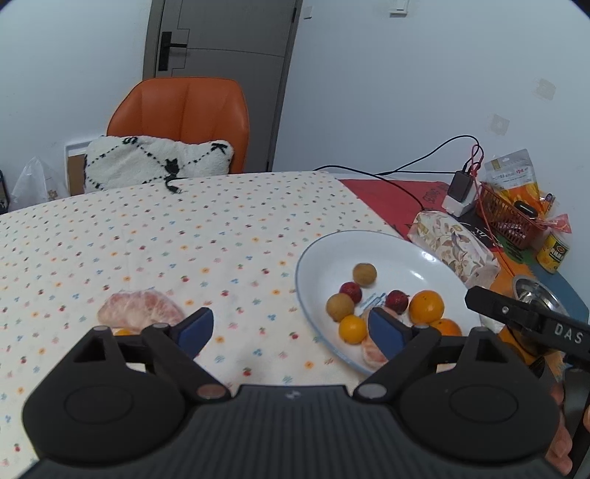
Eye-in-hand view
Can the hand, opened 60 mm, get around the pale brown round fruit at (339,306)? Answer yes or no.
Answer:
yes
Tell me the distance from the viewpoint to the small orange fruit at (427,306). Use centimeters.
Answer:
24.5 cm
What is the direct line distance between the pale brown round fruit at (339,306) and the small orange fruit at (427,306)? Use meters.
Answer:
0.092 m
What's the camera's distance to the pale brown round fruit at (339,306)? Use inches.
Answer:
9.6 in
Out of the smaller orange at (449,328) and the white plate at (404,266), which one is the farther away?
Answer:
the white plate
